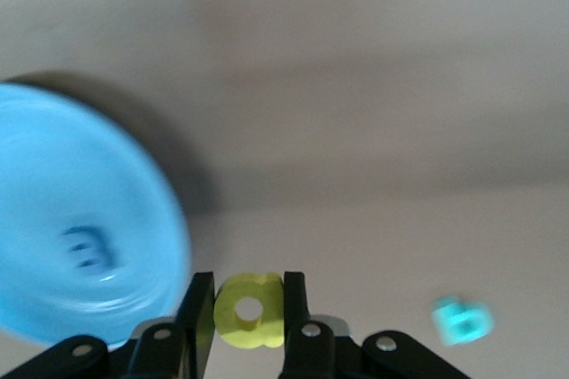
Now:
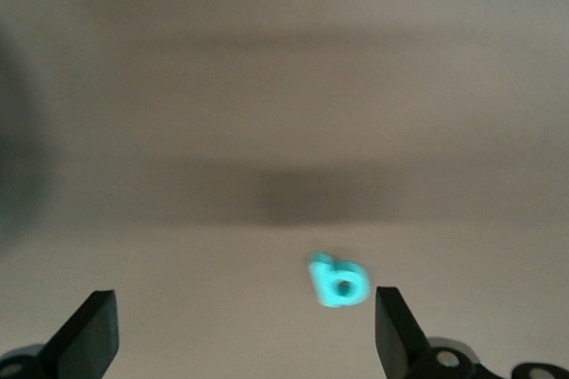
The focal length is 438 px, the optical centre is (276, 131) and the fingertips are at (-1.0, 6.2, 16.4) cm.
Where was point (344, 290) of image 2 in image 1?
[468, 328]
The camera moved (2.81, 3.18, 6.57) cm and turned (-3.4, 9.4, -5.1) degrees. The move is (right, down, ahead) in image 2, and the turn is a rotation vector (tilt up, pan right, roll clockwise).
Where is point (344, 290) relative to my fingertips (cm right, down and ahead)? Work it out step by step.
Match in image 1: (468, 328)
Lens distortion: small, but there's too little parallax to triangulate reliably
Estimated depth ≈ 23.2 cm
Right of the camera = (x − centre x) × depth ÷ focal length = (344 − 276) × 23.2 ÷ 438 = 3.6 cm
Down from the camera = (y − centre y) × depth ÷ focal length = (290 − 131) × 23.2 ÷ 438 = 8.4 cm
Offset = (right, down, depth) − fingertips = (3.6, 8.4, 23.2) − (-1.0, 6.2, 16.4) = (4.6, 2.2, 6.8) cm
Between the fingers? no
